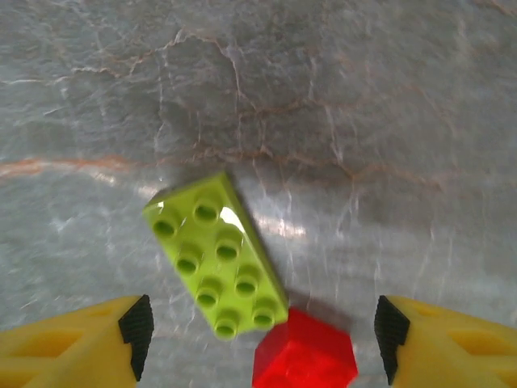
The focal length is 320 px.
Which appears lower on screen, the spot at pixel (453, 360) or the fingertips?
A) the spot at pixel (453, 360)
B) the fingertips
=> A
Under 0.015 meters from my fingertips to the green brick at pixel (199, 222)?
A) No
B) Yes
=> A
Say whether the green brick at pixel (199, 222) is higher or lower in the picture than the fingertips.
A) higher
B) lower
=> A
